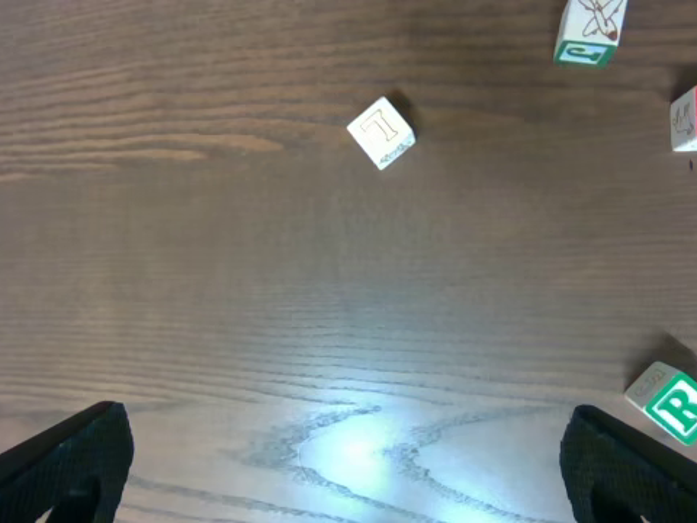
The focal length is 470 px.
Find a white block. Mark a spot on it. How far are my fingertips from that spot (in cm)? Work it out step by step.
Where the fingertips would meet: at (337, 428), depth ~ 9.5 cm
White block: at (591, 22), depth ~ 26.3 cm
Ahead = object depth - fingertip depth = 26.3 - 9.5 = 16.8 cm
Right of the fingertips ~ 14.1 cm
Down from the fingertips ~ -16.8 cm
Distance = sqrt(ahead**2 + right**2 + down**2) = sqrt(16.8**2 + 14.1**2 + (-16.8)**2) = 27.6 cm
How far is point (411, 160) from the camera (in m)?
0.314
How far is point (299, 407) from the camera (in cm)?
32.9
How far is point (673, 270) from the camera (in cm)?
28.1
